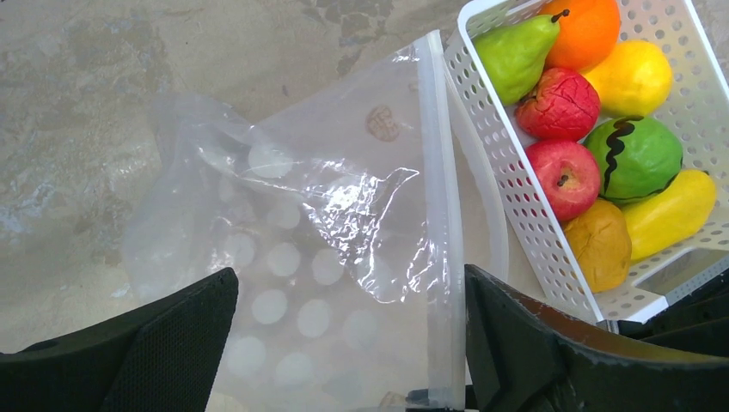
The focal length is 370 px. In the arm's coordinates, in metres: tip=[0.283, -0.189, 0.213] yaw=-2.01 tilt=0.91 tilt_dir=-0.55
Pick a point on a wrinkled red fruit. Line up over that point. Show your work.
Wrinkled red fruit: pixel (558, 111)
Spot straight below the gripper: (329, 249)
Error right in the picture ≈ 0.195 m
Error up in the picture ≈ 0.120 m
Picture right, in the arm's axes = (cos(yaw), sin(yaw)) = (cos(-2.01), sin(-2.01)) = (-0.425, -0.905)
Picture up, in the arm's axes = (-sin(yaw), cos(yaw)) = (0.905, -0.425)
Move = error right × picture right + error up × picture up = 0.195 × (-0.425, -0.905) + 0.120 × (0.905, -0.425) = (0.026, -0.227) m
Target = tip + move = (0.283, -0.189) + (0.026, -0.227) = (0.309, -0.416) m
Length of the move = √(0.026² + (-0.227)²) = 0.228 m
Lined up already (within 0.02 m)? 0.228 ≥ 0.02, so no
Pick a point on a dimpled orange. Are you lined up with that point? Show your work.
Dimpled orange: pixel (591, 25)
Spot straight below the gripper: (329, 249)
Error right in the picture ≈ 0.219 m
Error up in the picture ≈ 0.194 m
Picture right, in the arm's axes = (cos(yaw), sin(yaw)) = (cos(-2.01), sin(-2.01)) = (-0.425, -0.905)
Picture up, in the arm's axes = (-sin(yaw), cos(yaw)) = (0.905, -0.425)
Move = error right × picture right + error up × picture up = 0.219 × (-0.425, -0.905) + 0.194 × (0.905, -0.425) = (0.082, -0.281) m
Target = tip + move = (0.283, -0.189) + (0.082, -0.281) = (0.365, -0.470) m
Length of the move = √(0.082² + (-0.281)²) = 0.293 m
Lined up (within 0.02 m)? 0.293 ≥ 0.02, so no
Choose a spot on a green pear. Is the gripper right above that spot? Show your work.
Green pear: pixel (512, 46)
Spot straight below the gripper: (329, 249)
Error right in the picture ≈ 0.146 m
Error up in the picture ≈ 0.167 m
Picture right, in the arm's axes = (cos(yaw), sin(yaw)) = (cos(-2.01), sin(-2.01)) = (-0.425, -0.905)
Picture up, in the arm's axes = (-sin(yaw), cos(yaw)) = (0.905, -0.425)
Move = error right × picture right + error up × picture up = 0.146 × (-0.425, -0.905) + 0.167 × (0.905, -0.425) = (0.089, -0.203) m
Target = tip + move = (0.283, -0.189) + (0.089, -0.203) = (0.372, -0.392) m
Length of the move = √(0.089² + (-0.203)²) = 0.222 m
Lined up (within 0.02 m)? 0.222 ≥ 0.02, so no
